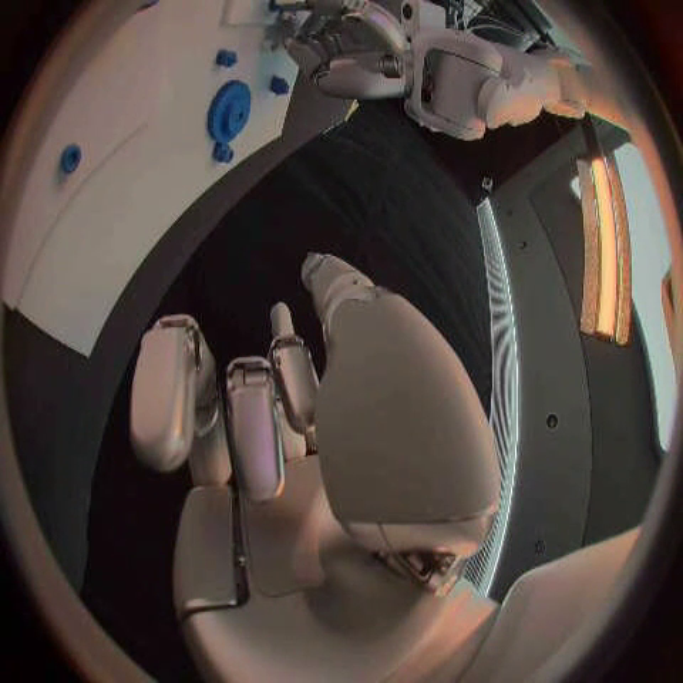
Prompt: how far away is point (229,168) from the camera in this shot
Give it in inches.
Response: 8.3 in

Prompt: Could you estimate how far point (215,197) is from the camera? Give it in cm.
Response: 22.8 cm

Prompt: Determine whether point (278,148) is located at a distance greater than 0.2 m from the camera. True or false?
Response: true

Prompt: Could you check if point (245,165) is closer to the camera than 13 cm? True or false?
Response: false

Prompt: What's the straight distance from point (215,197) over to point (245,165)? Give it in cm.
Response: 7.2 cm

